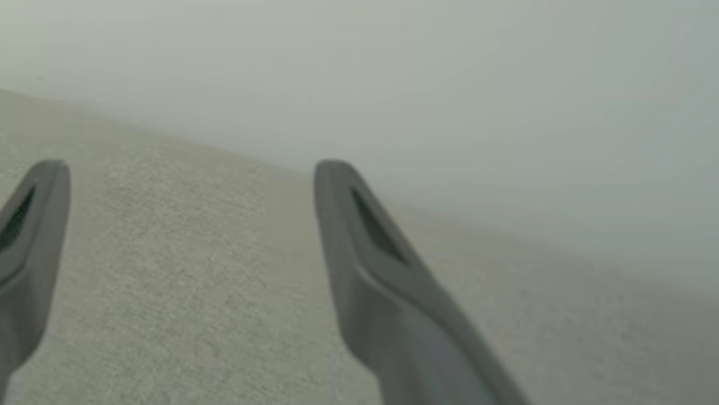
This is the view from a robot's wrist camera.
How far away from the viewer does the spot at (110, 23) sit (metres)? 0.617 m
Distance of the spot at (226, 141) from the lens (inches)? 25.5 in
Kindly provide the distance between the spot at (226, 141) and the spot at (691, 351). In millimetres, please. 432 mm
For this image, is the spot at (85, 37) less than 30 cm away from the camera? no
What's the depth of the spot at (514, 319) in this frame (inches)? 14.4 in
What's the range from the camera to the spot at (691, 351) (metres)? 0.376 m
